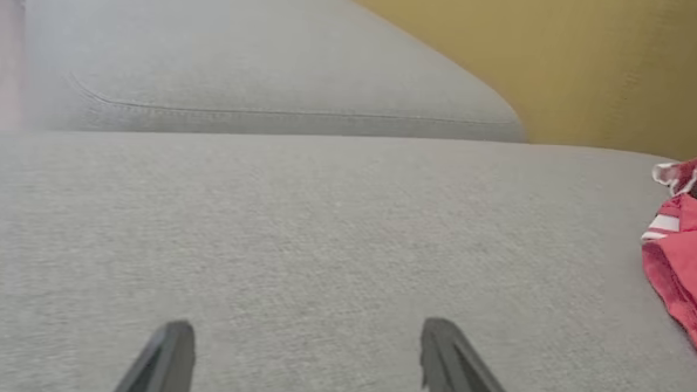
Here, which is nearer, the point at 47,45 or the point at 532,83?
the point at 47,45

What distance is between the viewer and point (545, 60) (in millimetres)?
783

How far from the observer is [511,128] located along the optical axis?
0.73 meters

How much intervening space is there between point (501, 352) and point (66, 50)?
0.55 metres

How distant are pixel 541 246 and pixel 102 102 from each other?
39.6cm

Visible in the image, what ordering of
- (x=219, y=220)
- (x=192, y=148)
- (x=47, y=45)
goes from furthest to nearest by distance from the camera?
1. (x=47, y=45)
2. (x=192, y=148)
3. (x=219, y=220)

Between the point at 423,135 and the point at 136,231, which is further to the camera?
the point at 423,135

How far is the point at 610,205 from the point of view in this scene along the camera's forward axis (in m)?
0.40

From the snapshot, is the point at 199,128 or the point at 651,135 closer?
the point at 199,128

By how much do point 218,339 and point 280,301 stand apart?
34mm

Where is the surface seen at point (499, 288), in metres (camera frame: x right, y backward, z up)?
(0.069, -0.264, -0.043)

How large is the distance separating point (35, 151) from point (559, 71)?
0.65 m

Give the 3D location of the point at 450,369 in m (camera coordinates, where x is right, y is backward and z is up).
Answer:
(0.016, -0.090, -0.028)

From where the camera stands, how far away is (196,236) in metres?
0.25

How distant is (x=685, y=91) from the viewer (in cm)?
71.9

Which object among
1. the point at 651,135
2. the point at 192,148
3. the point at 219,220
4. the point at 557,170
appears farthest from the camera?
the point at 651,135

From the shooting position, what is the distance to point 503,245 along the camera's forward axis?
0.30 meters

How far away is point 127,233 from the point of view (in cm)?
23.7

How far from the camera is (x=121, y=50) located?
1.884ft

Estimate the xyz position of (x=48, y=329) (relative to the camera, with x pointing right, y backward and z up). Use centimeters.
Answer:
(-10.0, -17.9, -4.4)

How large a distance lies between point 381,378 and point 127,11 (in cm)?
61.7

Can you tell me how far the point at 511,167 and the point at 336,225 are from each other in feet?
0.64

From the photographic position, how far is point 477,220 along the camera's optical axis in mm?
324
